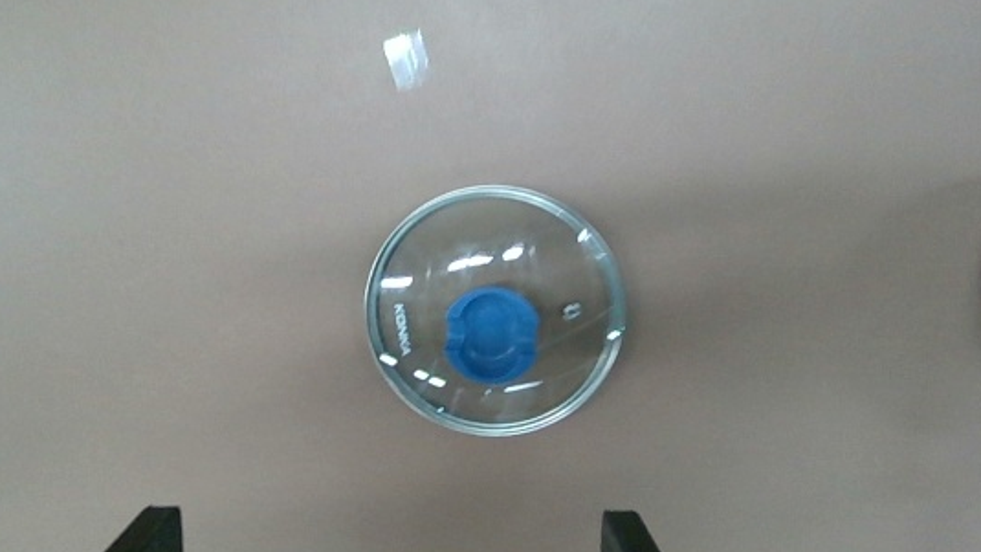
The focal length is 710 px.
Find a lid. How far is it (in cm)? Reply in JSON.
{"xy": [494, 292], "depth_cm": 44.0}
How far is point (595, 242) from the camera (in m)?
0.453
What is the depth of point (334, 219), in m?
0.466
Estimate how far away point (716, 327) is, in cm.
45.9
